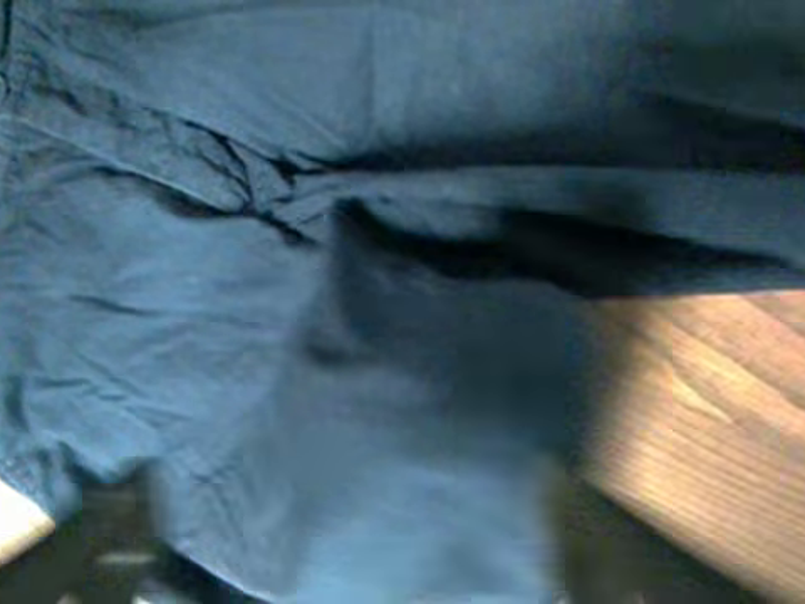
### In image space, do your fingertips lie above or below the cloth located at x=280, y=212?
below

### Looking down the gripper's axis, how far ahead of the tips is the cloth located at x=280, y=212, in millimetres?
201

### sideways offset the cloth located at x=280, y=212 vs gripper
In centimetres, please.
3.5 to the left

